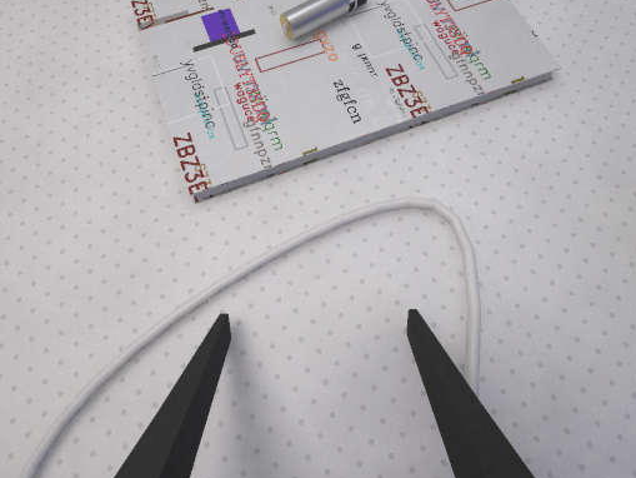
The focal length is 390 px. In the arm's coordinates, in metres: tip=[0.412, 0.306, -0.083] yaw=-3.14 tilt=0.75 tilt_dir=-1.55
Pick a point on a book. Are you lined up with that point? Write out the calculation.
Book: pixel (335, 71)
Spot straight below the gripper: (319, 324)
Offset right in the image ≈ 0.012 m
Offset up in the image ≈ 0.134 m
Image right, in the arm's axes = (cos(yaw), sin(yaw)) = (cos(-3.14), sin(-3.14)) = (-1.000, -0.002)
Image up, in the arm's axes = (-sin(yaw), cos(yaw)) = (0.002, -1.000)
Move = offset right * image right + offset up * image up = 0.012 * (-1.000, -0.002) + 0.134 * (0.002, -1.000) = (-0.012, -0.134) m
Target = tip + move = (0.412, 0.306) + (-0.012, -0.134) = (0.400, 0.172) m
Distance to move = sqrt((-0.012)^2 + (-0.134)^2) = 0.135 m
Lined up (within 0.02 m)? 0.135 >= 0.02, so no
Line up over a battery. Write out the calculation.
Battery: pixel (324, 8)
Spot straight below the gripper: (319, 324)
Offset right in the image ≈ 0.006 m
Offset up in the image ≈ 0.165 m
Image right, in the arm's axes = (cos(yaw), sin(yaw)) = (cos(-3.14), sin(-3.14)) = (-1.000, -0.002)
Image up, in the arm's axes = (-sin(yaw), cos(yaw)) = (0.002, -1.000)
Move = offset right * image right + offset up * image up = 0.006 * (-1.000, -0.002) + 0.165 * (0.002, -1.000) = (-0.006, -0.165) m
Target = tip + move = (0.412, 0.306) + (-0.006, -0.165) = (0.406, 0.141) m
Distance to move = sqrt((-0.006)^2 + (-0.165)^2) = 0.165 m
Lined up already (within 0.02 m)? 0.165 >= 0.02, so no
